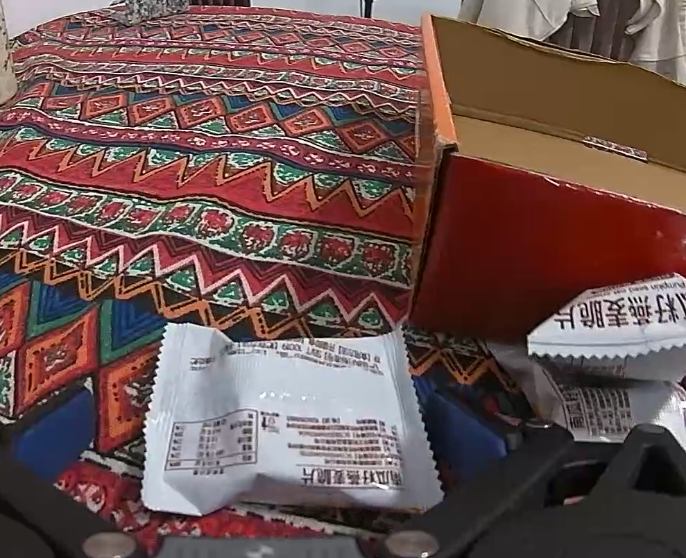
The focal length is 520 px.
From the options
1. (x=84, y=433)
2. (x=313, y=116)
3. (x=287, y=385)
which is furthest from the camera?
(x=313, y=116)

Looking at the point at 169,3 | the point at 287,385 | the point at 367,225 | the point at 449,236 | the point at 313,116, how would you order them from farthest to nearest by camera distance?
1. the point at 169,3
2. the point at 313,116
3. the point at 367,225
4. the point at 449,236
5. the point at 287,385

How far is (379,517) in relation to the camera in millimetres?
131

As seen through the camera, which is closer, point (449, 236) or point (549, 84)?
point (449, 236)

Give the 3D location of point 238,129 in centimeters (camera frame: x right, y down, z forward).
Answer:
(-6.2, -9.2, 30.5)

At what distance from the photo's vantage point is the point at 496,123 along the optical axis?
1.154 ft

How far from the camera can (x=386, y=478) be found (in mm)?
124

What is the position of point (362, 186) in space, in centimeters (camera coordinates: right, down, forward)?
(1.0, -4.7, 26.4)

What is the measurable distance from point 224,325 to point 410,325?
0.068 meters

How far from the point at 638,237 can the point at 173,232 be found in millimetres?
183

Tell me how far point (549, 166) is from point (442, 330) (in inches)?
7.10

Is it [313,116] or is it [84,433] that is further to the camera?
[313,116]

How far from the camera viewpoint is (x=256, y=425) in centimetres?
12.7

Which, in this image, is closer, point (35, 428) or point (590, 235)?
point (35, 428)

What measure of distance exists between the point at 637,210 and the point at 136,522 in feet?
0.552

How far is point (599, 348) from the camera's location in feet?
0.378

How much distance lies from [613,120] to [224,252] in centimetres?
30.2

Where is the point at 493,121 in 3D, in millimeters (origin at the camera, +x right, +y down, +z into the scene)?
(111, -111, 351)

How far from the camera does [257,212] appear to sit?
0.773ft

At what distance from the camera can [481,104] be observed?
13.69 inches

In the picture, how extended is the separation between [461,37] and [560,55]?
7.2cm

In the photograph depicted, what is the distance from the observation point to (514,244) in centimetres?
15.6

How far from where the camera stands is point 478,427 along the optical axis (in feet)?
0.364
